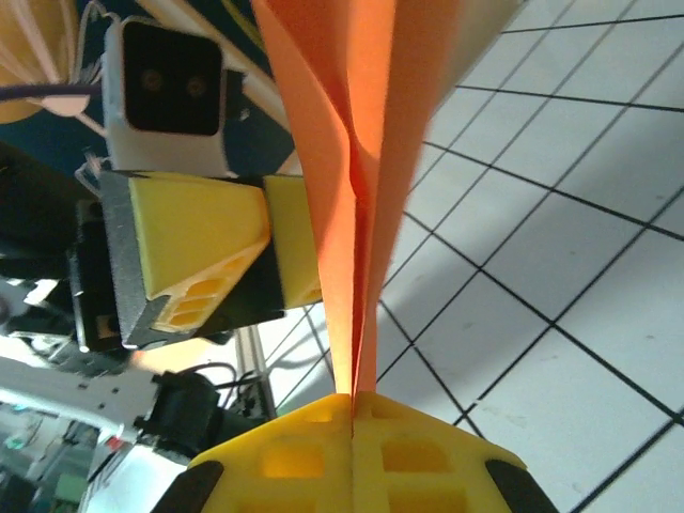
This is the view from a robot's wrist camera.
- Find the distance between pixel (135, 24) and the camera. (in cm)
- Pixel (135, 24) is at a depth of 15.9 cm.
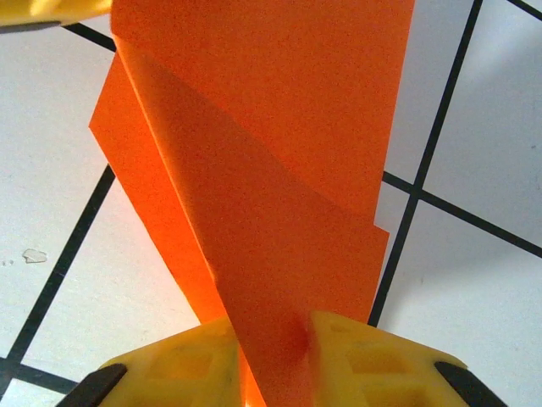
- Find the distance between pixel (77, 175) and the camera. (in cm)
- Pixel (77, 175) is at a depth of 10.2 cm.
